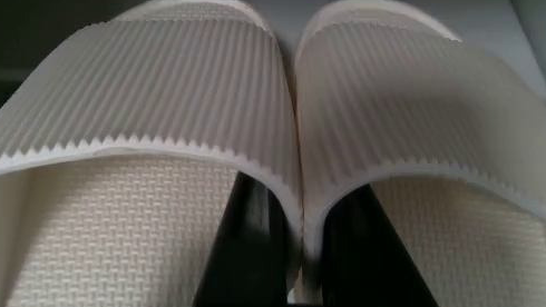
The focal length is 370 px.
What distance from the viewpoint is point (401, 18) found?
17.0cm

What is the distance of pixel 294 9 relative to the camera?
22.6 cm

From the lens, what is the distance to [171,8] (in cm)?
16.8

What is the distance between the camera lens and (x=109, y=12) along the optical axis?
0.217 metres

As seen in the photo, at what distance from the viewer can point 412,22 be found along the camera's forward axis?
0.167 m

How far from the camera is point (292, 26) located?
0.222 metres

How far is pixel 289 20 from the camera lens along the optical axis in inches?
8.80
